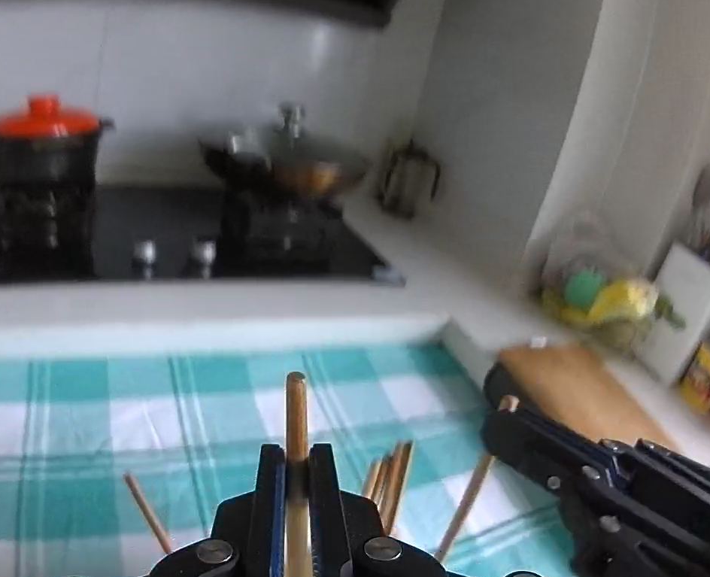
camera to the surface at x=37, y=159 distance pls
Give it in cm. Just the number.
55.2
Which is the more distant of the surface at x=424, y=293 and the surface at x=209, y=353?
surface at x=424, y=293
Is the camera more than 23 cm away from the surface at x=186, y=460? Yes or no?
Yes.
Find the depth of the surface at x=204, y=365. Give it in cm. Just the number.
54.9
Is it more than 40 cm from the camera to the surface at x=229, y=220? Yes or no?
Yes.
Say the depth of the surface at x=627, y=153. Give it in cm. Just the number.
83.2
